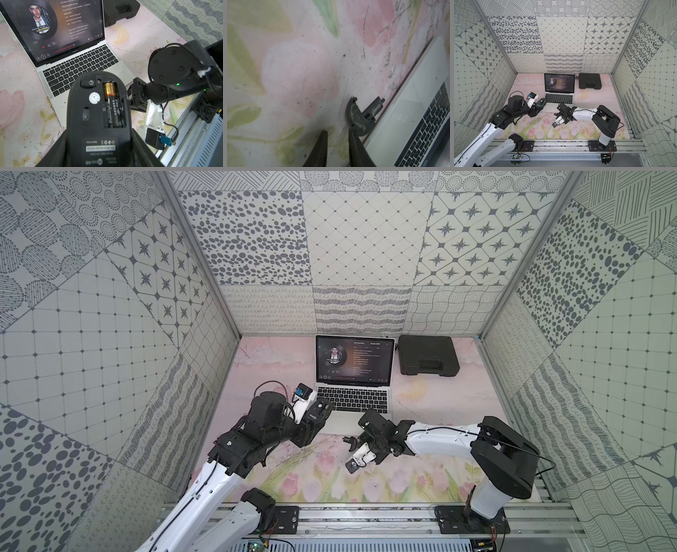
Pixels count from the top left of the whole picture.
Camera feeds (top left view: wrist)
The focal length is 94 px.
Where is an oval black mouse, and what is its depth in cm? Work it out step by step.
Location: (97, 108)
Edges: (66, 118), (131, 118)
Size in pixels = 131 - 66 = 65 px
Physical size ≈ 5.6 cm
Distance from the camera = focal length * physical size / size in pixels = 94 * 5.6 / 65 = 8.1 cm
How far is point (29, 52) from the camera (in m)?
0.30
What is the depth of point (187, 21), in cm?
55.4
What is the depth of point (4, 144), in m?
0.24
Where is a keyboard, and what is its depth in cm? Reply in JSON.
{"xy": [82, 65], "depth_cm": 36.1}
